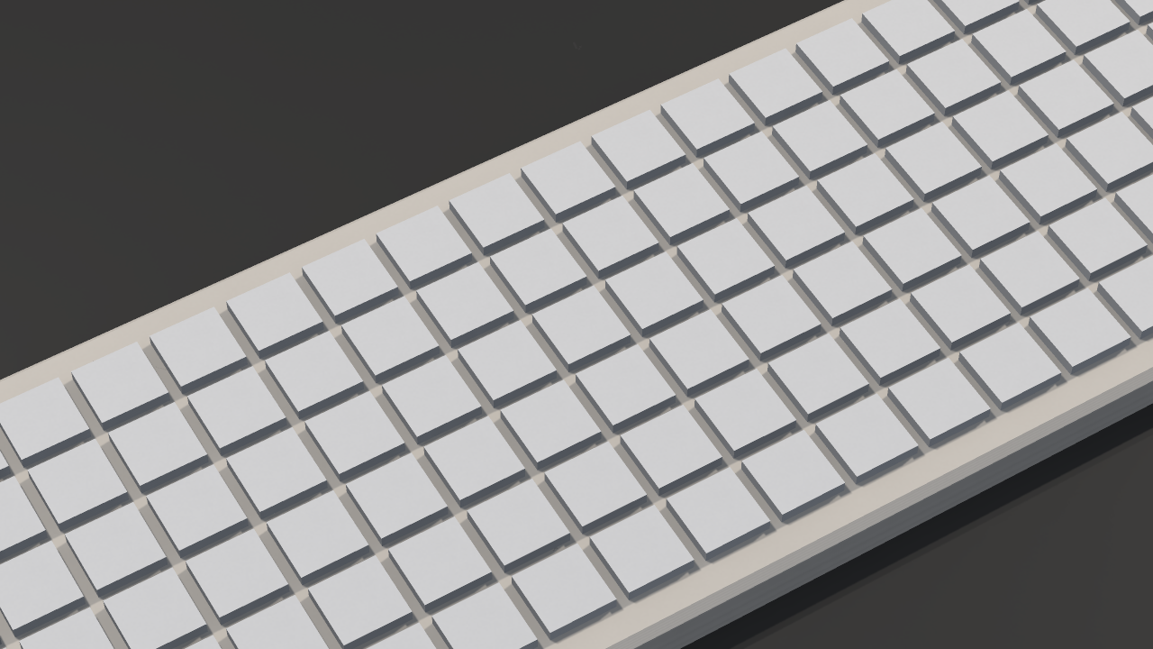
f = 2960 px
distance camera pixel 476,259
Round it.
Estimated at 67 centimetres.
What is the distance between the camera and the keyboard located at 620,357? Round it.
About 65 centimetres.
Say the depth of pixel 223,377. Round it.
65 centimetres or so.
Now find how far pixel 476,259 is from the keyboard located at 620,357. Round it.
Roughly 4 centimetres in a straight line.
